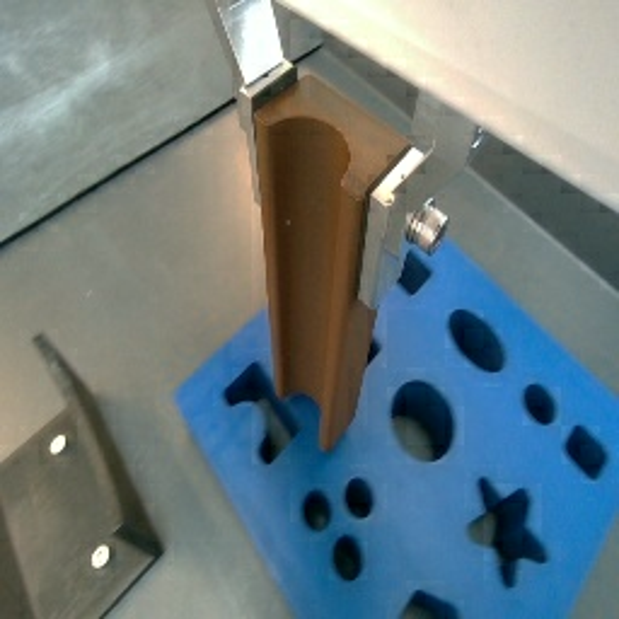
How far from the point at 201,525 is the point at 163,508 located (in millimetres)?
31

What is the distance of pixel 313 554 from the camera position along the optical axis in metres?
0.217

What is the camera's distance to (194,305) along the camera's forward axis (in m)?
0.349

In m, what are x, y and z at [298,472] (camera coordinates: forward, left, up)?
(0.236, 0.002, -0.077)

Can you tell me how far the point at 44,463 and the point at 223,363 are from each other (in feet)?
0.495

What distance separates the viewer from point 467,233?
38.6cm

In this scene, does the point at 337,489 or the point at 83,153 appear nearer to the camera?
the point at 337,489

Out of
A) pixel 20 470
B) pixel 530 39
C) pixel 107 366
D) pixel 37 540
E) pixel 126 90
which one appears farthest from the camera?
pixel 126 90

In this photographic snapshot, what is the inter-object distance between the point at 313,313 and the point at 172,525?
0.177 metres

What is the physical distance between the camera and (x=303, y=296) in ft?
0.571

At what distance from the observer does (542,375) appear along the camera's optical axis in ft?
0.866

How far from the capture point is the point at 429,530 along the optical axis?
0.222 meters

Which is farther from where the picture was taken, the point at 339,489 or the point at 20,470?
the point at 20,470

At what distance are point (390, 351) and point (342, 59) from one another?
0.370 metres

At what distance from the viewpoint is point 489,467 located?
0.779 ft

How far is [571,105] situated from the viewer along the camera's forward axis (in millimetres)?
64

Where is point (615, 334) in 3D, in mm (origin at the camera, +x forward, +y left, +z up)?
(336, -281, -17)

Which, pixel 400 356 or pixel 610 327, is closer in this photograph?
pixel 400 356

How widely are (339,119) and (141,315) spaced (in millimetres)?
277

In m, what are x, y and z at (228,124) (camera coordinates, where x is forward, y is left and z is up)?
(0.458, 0.090, 0.169)

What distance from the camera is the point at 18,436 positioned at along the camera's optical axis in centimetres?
29.6

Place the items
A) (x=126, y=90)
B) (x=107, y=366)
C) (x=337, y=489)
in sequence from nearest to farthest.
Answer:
(x=337, y=489) → (x=107, y=366) → (x=126, y=90)

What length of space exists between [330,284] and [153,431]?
0.678 ft
